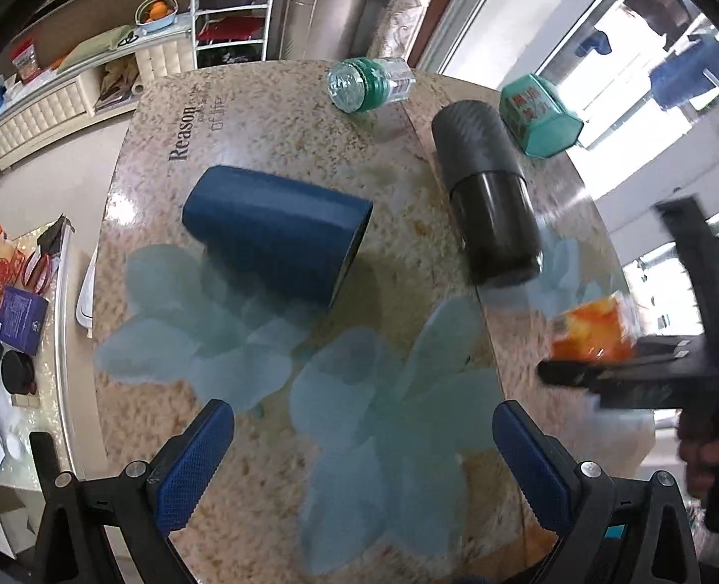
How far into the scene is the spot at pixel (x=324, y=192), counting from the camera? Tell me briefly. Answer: It's 0.175 meters away.
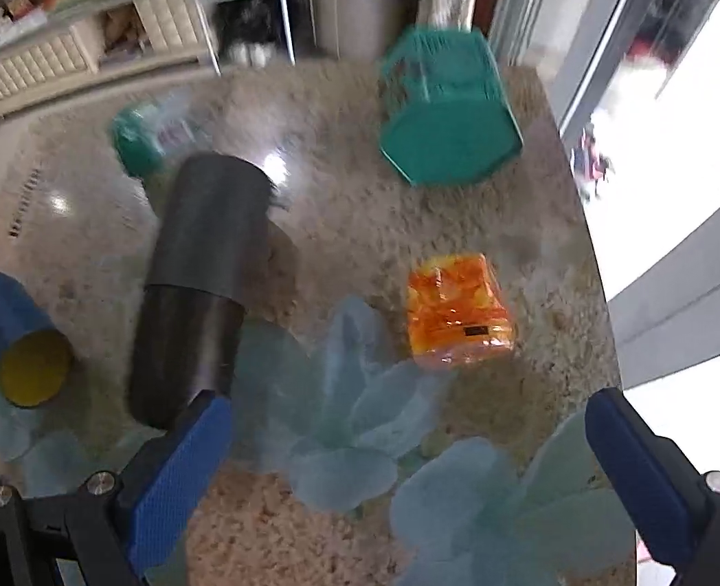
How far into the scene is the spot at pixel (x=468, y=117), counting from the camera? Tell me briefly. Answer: It's 0.236 meters away.
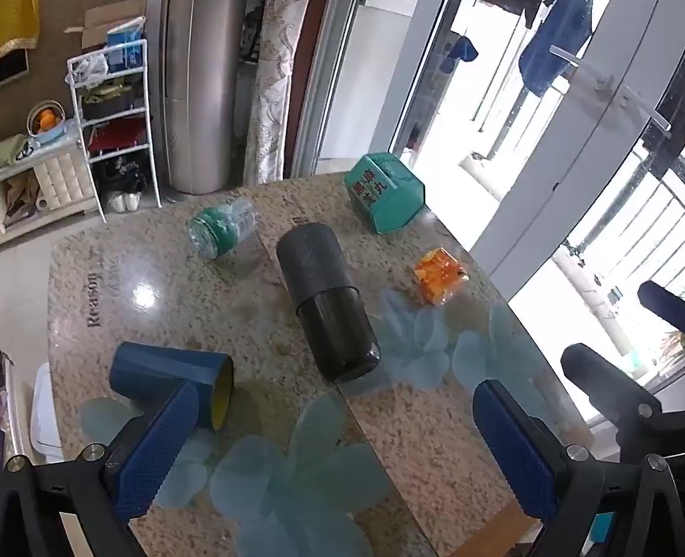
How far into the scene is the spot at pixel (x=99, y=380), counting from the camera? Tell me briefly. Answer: It's 0.275 meters away.
